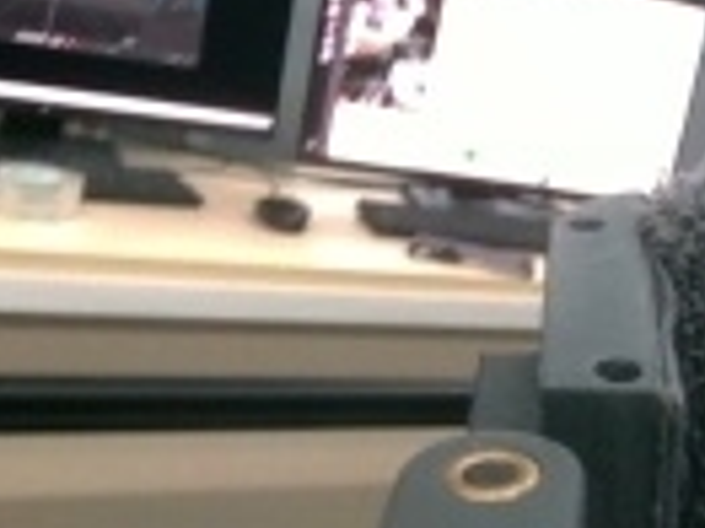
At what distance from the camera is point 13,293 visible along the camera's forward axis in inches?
48.44

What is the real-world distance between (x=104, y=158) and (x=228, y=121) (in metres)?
0.171

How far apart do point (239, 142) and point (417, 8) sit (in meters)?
0.331

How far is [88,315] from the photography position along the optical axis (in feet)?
4.155

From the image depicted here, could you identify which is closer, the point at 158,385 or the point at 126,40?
the point at 158,385

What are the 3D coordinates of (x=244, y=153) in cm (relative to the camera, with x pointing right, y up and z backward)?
(-15.0, 16.5, -179.8)

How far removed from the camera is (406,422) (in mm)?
1089

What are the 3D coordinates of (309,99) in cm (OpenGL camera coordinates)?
(-5.4, 23.3, -169.2)

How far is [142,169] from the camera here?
1.600 metres

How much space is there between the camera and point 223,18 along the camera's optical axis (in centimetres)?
164.6

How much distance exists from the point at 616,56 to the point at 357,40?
0.399 meters

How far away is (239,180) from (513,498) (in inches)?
65.16

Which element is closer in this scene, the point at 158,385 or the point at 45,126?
the point at 158,385

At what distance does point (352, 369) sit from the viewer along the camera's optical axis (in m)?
1.389

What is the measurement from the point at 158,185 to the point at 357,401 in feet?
1.944

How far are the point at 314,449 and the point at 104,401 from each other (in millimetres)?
510

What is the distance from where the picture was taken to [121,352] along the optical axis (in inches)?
50.91

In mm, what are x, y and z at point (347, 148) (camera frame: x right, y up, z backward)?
(-1, 168, -1722)

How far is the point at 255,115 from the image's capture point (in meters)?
1.695

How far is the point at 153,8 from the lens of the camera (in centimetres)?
161.5
